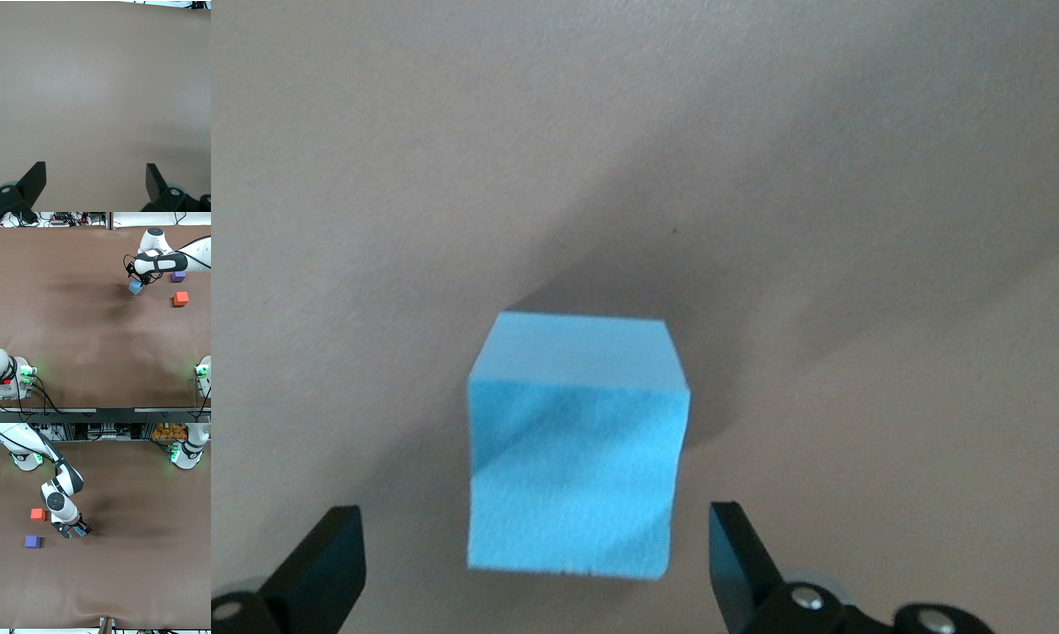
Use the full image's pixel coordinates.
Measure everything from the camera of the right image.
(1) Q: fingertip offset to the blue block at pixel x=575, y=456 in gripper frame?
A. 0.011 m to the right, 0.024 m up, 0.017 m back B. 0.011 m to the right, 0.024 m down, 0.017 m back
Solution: A
